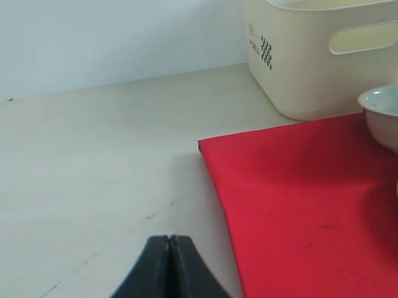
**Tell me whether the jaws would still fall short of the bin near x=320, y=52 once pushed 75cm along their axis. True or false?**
False.

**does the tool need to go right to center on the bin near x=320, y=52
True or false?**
True.

